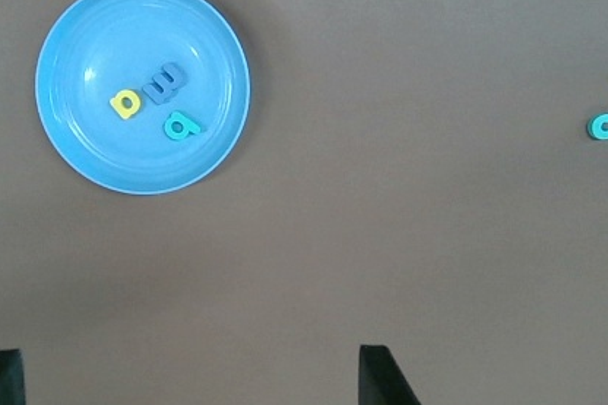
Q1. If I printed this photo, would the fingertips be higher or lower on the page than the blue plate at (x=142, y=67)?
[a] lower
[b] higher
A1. [a] lower

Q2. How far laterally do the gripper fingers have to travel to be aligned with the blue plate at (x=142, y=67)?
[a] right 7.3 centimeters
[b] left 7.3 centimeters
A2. [b] left 7.3 centimeters

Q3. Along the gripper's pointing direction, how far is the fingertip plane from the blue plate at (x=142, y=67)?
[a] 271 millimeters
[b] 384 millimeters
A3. [b] 384 millimeters

